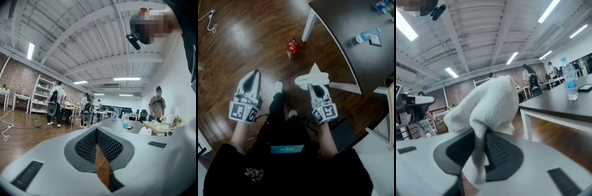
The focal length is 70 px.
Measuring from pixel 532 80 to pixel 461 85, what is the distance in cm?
386.9

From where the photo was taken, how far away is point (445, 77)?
364.3 cm

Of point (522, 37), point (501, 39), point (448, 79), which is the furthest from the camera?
point (448, 79)

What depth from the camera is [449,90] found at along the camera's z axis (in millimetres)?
3807

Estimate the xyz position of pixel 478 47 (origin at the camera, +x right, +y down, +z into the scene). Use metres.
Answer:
(-0.565, -2.139, 2.367)

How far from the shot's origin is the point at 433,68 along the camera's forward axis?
230.8cm

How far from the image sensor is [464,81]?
4.024 m

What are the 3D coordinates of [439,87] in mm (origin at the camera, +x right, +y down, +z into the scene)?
(-3582, -641, 3619)

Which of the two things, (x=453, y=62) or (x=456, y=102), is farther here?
(x=456, y=102)

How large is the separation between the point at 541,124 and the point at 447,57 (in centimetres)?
381.8

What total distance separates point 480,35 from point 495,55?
4.289 feet

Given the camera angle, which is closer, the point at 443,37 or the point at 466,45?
the point at 443,37

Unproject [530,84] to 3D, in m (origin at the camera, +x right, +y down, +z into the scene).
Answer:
(1.059, -0.386, 1.882)

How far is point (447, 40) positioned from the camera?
137.7 centimetres

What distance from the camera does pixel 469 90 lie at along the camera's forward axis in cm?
411.1

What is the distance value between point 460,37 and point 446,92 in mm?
3446

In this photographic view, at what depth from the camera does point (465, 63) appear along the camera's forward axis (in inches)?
105.42

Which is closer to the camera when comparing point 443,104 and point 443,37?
point 443,37

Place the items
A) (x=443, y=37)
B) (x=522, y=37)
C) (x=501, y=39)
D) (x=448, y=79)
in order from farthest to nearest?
(x=448, y=79) → (x=522, y=37) → (x=501, y=39) → (x=443, y=37)

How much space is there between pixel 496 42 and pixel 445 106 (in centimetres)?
459.0

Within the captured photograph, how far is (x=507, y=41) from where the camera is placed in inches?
100.69

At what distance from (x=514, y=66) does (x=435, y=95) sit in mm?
6073

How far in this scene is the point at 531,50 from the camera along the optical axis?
380.4 centimetres
